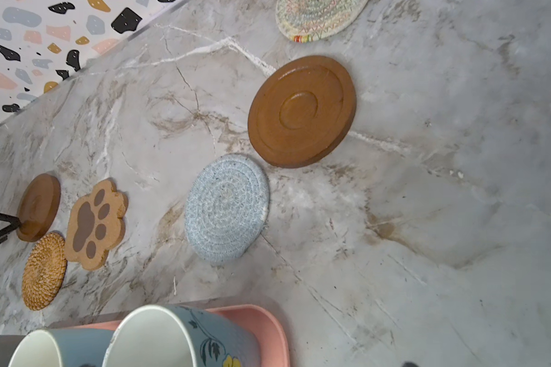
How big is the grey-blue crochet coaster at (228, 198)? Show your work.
True size ≈ 10.6 cm
Opposite edges: (203, 259), (249, 158)
Apparent size = sqrt((249 - 203)^2 + (259 - 158)^2) = 111 px
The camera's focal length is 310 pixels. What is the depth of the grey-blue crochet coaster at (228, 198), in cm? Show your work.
Depth = focal length * true size / apparent size = 310 * 10.6 / 111 = 29.6 cm
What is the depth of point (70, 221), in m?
0.451
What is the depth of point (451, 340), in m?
0.200
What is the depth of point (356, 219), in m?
0.251
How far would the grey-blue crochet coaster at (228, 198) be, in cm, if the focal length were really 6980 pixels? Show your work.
Depth = focal length * true size / apparent size = 6980 * 10.6 / 111 = 666.6 cm
